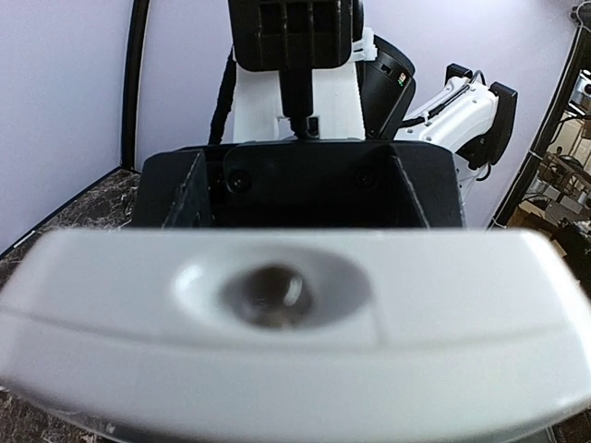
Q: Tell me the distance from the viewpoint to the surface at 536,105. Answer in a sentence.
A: The camera is separated from the surface at 536,105 by 21.3in.
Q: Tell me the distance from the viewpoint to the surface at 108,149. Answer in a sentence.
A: The camera is separated from the surface at 108,149 by 29.3in.
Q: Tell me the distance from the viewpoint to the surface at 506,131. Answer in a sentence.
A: The camera is separated from the surface at 506,131 by 12.3in.
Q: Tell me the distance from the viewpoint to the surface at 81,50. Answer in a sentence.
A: The camera is separated from the surface at 81,50 by 19.9in.
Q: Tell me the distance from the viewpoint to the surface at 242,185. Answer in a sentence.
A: The camera is separated from the surface at 242,185 by 4.0in.
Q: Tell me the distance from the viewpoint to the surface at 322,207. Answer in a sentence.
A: The camera is separated from the surface at 322,207 by 3.9in.
